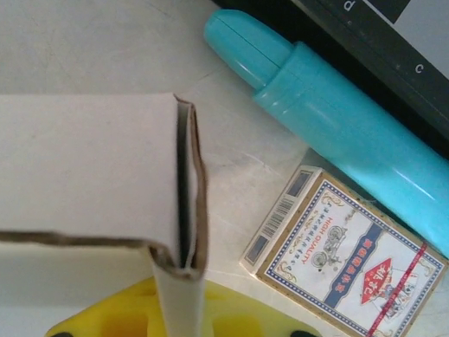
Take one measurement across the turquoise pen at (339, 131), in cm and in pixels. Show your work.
True size ≈ 3.1 cm
Edge pixels: (321, 154), (368, 96)
Apparent size = √((368 - 321)² + (154 - 96)²) = 75 px
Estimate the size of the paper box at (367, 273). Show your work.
True size ≈ 9.1 cm
Edge pixels: (270, 211), (421, 307)
Apparent size = √((421 - 270)² + (307 - 211)²) = 179 px
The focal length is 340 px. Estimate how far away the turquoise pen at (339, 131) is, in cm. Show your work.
Depth = focal length · true size / apparent size = 340 · 3.1 / 75 = 14.1 cm
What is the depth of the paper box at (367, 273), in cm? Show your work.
Depth = focal length · true size / apparent size = 340 · 9.1 / 179 = 17.3 cm
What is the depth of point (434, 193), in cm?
15.0
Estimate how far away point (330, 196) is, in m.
0.158
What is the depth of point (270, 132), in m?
0.170
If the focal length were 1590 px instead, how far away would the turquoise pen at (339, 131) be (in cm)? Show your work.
Depth = focal length · true size / apparent size = 1590 · 3.1 / 75 = 65.7 cm
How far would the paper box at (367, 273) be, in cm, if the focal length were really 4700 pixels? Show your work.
Depth = focal length · true size / apparent size = 4700 · 9.1 / 179 = 238.9 cm
